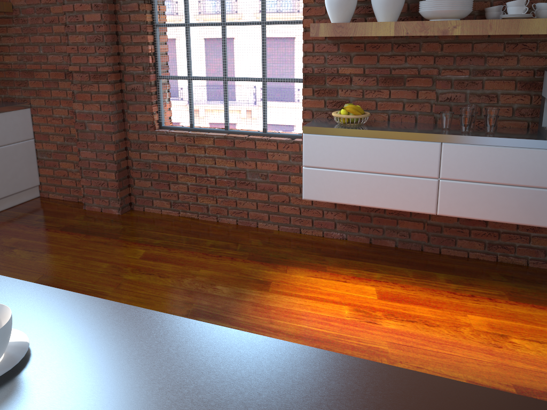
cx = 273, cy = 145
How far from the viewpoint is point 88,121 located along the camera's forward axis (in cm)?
377

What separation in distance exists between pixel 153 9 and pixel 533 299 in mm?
3154

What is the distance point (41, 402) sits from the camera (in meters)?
0.65

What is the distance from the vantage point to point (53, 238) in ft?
11.2

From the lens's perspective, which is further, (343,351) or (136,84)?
(136,84)

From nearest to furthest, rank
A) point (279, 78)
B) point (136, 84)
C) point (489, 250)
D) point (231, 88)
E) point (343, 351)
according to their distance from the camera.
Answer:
point (343, 351) → point (489, 250) → point (279, 78) → point (136, 84) → point (231, 88)

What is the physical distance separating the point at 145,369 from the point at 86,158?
3.42m

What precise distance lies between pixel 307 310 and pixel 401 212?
1.04 m

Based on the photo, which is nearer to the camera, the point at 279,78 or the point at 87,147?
the point at 279,78

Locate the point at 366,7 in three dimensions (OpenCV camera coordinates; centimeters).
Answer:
(58, -87, 294)

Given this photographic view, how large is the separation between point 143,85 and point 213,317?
1974 millimetres

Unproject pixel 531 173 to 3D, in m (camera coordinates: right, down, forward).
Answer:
(1.37, 0.15, 2.49)

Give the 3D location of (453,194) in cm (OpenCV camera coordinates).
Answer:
(102, 27, 266)

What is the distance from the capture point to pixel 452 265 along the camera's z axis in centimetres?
294

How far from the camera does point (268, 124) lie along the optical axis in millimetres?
7105

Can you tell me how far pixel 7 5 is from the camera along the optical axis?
154 inches

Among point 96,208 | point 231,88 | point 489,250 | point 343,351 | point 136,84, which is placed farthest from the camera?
point 231,88

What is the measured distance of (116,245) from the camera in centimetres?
327

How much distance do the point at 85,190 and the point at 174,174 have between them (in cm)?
82

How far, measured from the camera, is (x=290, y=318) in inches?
94.4

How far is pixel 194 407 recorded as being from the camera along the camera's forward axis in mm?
644

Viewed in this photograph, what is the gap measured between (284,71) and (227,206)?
364cm

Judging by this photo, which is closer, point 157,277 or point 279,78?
point 157,277
